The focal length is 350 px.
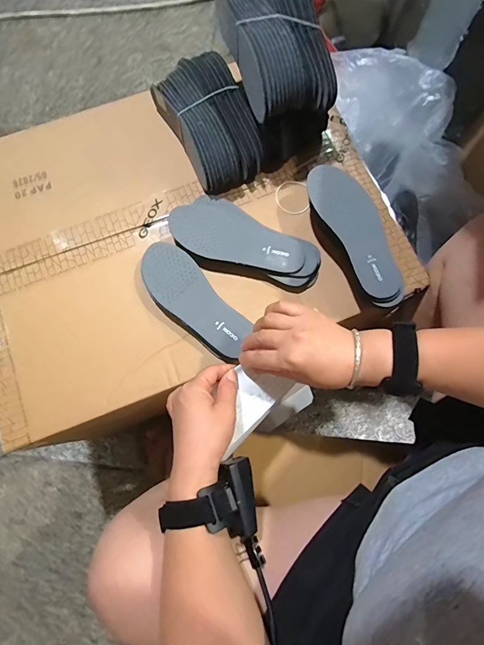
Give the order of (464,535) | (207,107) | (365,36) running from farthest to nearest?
(365,36) → (207,107) → (464,535)

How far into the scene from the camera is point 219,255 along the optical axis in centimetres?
48.1

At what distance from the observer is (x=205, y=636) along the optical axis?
0.845 feet

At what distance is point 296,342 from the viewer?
1.089ft

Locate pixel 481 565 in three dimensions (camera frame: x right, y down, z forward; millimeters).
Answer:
(139, 141, 205)

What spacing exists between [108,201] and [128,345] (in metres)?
0.22

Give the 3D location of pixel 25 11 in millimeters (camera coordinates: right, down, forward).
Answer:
(-689, -993, 1127)

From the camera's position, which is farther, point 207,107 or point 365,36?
point 365,36

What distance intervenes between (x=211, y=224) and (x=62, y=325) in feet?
0.81

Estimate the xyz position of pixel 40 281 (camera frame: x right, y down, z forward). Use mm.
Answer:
(-285, -58, 499)

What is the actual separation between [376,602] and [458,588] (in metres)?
0.05

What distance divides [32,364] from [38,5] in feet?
4.43

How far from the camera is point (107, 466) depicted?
29.69 inches

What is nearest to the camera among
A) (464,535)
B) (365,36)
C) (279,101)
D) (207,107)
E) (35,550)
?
(464,535)

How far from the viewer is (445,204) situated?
0.65 m

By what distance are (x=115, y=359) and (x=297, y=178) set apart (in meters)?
0.38

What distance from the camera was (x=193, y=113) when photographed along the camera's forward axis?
1.593 feet

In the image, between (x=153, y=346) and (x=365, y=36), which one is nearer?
(x=153, y=346)

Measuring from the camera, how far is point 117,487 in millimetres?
746

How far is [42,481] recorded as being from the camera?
2.446 feet

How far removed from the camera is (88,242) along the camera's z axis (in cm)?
51.4

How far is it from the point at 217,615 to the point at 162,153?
580 mm

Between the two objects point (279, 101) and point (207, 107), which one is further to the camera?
point (207, 107)
